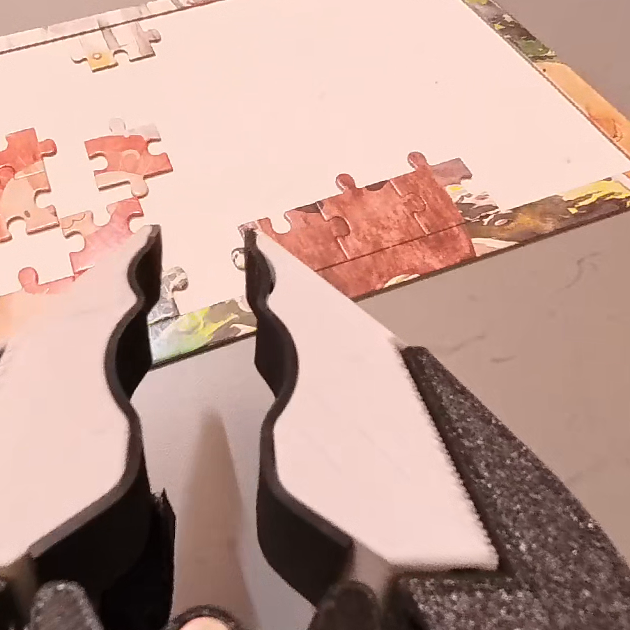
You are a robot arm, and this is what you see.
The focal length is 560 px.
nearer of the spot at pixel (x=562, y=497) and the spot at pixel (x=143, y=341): the spot at pixel (x=562, y=497)
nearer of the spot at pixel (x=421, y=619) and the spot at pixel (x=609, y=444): the spot at pixel (x=421, y=619)
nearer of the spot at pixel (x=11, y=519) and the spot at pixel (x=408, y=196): the spot at pixel (x=11, y=519)
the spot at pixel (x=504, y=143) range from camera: 0.265 m
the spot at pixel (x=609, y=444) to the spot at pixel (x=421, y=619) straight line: 0.157 m
